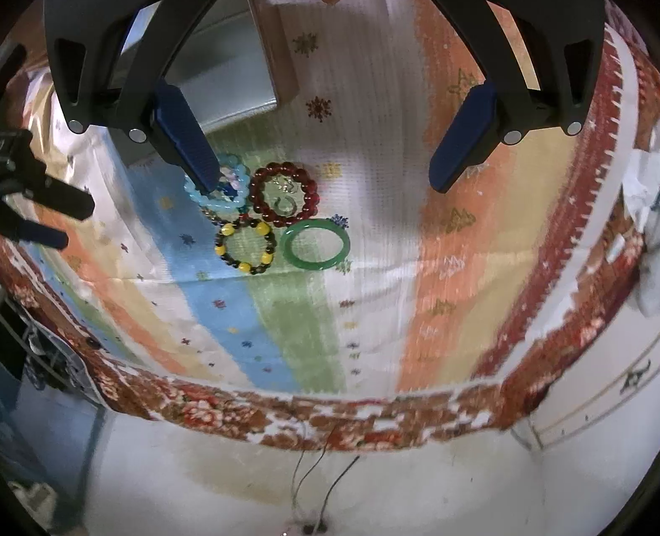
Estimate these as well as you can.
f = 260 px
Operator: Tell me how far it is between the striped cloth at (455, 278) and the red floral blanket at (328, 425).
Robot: Around 703 mm.
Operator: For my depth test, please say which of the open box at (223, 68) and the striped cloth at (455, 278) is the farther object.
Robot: The striped cloth.
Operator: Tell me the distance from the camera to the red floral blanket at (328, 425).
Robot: Around 754 mm.
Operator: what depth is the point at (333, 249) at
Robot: Around 288 mm.
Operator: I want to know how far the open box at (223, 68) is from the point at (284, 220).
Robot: Around 172 mm.
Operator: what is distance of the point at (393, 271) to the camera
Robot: Around 304 mm.
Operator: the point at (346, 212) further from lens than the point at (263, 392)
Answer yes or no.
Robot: No.
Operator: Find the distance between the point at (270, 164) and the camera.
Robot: Around 226 mm.
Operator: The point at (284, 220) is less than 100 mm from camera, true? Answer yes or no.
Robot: No.
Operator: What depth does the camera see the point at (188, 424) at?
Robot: Around 779 mm.
